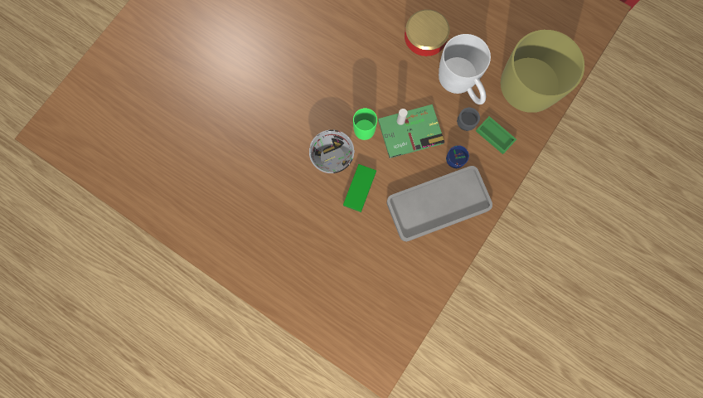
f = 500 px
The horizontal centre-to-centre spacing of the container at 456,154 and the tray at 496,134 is 0.089m.
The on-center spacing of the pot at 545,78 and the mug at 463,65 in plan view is 0.143m.
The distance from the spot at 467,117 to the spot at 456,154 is 0.078m.
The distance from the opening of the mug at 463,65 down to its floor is 0.077m.
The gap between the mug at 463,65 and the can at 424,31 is 0.019m.
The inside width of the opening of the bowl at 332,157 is 0.078m.
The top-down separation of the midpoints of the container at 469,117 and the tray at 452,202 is 0.173m.
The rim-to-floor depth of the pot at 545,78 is 0.090m.
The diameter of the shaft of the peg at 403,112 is 0.015m.
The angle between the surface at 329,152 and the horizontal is 0°.
